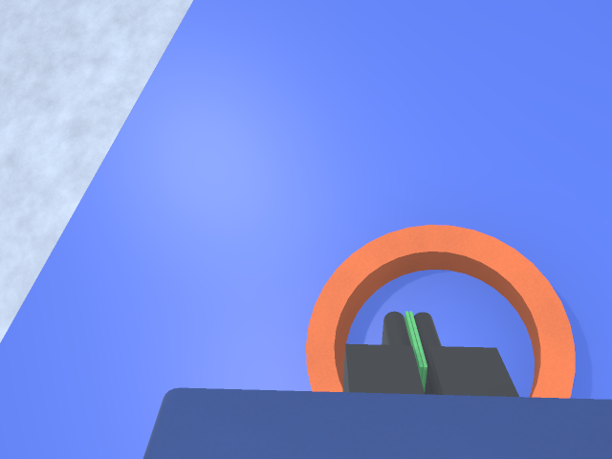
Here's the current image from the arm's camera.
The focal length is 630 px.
A string stretched from pixel <173, 187> to pixel <156, 40> would measure 104.6 centimeters.
Taking depth into account, pixel <212, 10> and pixel <579, 360> are 26.3 centimeters apart.
The scene depth at pixel <75, 207> is 116.9 centimeters.
Of pixel <212, 10> and pixel <156, 40>, the one farther from the camera is pixel <156, 40>.
